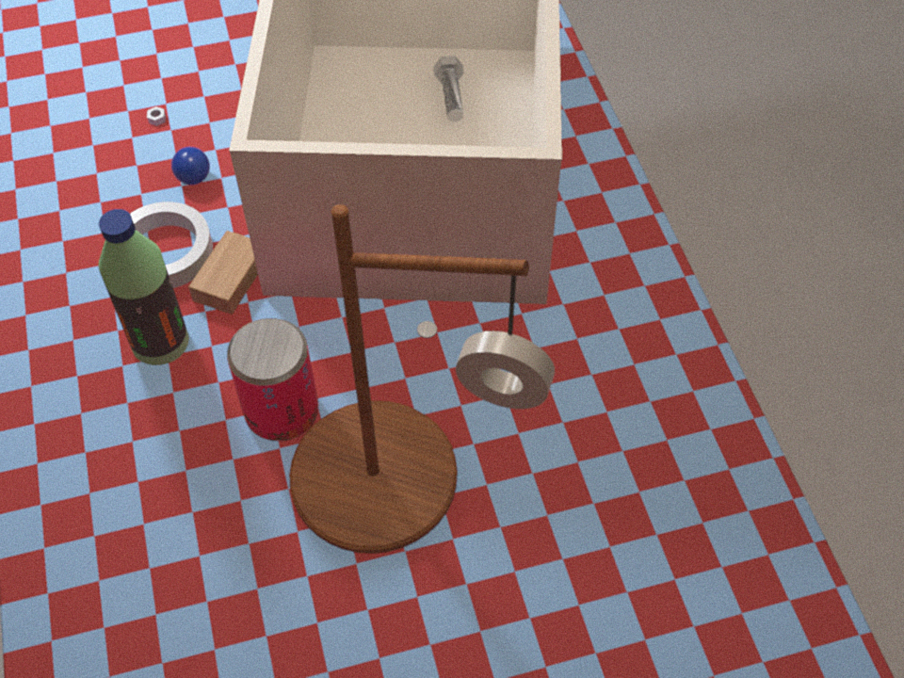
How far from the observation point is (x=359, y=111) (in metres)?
1.385

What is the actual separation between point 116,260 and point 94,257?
0.721ft

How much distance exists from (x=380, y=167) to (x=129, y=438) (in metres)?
0.364

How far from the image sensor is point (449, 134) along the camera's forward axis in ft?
4.472

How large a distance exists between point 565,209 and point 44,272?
0.572 m

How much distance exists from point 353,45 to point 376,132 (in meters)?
0.151

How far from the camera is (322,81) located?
141.4cm

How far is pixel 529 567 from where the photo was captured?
1.058 meters

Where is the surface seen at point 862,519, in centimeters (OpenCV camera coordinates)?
(67.1, 29.5, 190.6)

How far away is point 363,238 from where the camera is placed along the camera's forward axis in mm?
1149

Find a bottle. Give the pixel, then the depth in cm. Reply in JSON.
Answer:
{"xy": [141, 291], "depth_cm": 108.6}

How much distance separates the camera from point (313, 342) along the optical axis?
120.0 cm

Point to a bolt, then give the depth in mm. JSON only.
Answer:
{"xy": [449, 82], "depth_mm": 1378}

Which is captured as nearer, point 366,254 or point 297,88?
point 366,254

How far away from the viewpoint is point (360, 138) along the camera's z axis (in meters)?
1.359

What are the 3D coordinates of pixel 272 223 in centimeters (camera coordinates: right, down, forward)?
(-17.5, -11.2, 113.6)

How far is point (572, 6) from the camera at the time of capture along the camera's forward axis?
2.628 metres

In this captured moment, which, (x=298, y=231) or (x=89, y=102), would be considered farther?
(x=89, y=102)

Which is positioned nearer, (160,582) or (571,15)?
(160,582)
